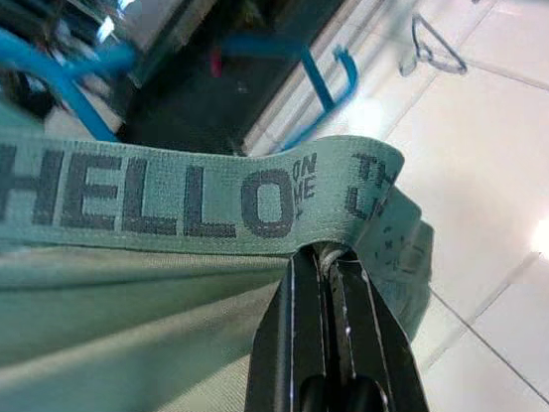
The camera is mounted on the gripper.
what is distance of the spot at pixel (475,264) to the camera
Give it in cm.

87.6 cm

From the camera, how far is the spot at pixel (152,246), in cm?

12.9 cm

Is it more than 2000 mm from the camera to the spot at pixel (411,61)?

no

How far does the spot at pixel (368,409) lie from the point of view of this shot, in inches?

2.6 in

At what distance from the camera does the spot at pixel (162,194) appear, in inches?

5.2 in

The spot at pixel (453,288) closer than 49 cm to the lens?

no

